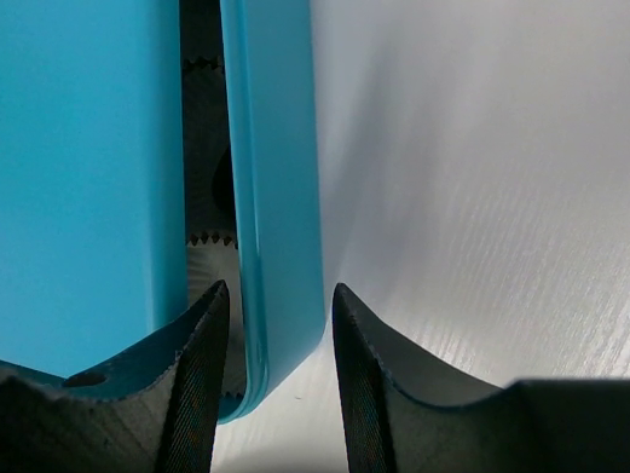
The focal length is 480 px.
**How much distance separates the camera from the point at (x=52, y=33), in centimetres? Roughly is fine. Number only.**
14

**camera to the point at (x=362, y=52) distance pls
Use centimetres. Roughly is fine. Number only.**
18

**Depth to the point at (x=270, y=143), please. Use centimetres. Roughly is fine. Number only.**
14

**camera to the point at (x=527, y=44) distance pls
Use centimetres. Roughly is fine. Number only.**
16

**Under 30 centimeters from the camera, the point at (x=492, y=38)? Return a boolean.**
true

